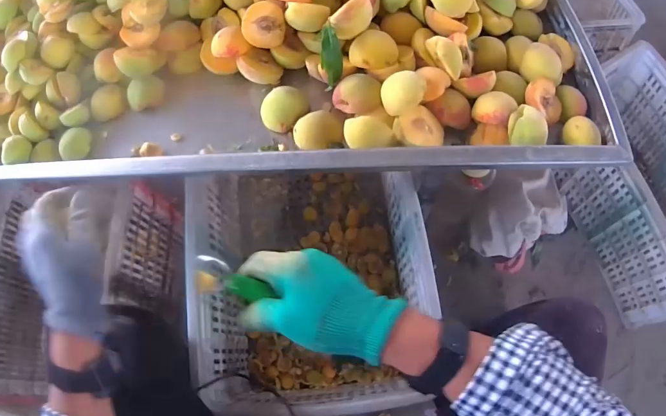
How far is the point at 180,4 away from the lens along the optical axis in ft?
1.615

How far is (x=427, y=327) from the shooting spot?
0.284 meters

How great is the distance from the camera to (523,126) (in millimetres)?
414

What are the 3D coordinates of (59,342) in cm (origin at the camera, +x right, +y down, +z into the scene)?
(-22.2, 12.0, 26.1)

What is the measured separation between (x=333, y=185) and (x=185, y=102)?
0.420 m

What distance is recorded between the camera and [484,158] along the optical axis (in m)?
0.401

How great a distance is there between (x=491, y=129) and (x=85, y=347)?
1.570 ft

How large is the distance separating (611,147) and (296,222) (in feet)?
2.121

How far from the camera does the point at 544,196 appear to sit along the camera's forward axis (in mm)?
660

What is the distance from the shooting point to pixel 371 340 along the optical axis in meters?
0.275

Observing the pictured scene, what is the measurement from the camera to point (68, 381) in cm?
25.5

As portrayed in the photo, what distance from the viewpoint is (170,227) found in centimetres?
77.5

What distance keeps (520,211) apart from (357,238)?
343 millimetres

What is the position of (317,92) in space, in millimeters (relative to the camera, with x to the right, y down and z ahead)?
(-18, -155, 521)

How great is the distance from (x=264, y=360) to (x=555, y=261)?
0.679m

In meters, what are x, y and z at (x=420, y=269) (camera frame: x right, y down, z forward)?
(0.129, 0.089, 0.562)

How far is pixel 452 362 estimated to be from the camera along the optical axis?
26.4 centimetres

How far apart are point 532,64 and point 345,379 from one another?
2.089ft
